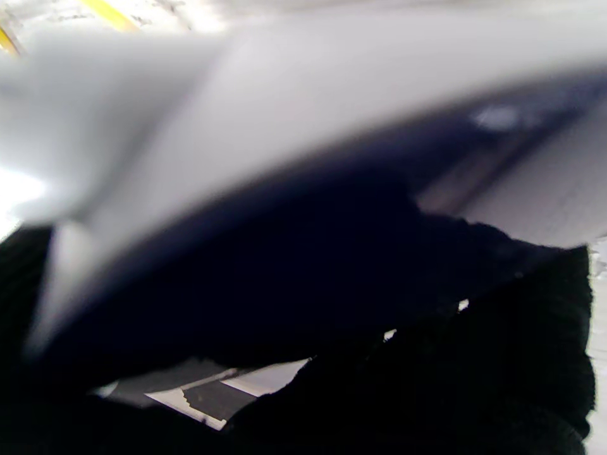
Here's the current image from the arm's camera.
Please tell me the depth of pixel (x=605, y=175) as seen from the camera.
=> 9.7 cm
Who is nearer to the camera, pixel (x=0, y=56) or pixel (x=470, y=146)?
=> Pixel (x=470, y=146)
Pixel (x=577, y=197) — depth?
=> 10.3 cm
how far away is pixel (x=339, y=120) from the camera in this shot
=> 10.5 cm
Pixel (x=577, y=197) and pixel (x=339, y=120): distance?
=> 7.7 cm
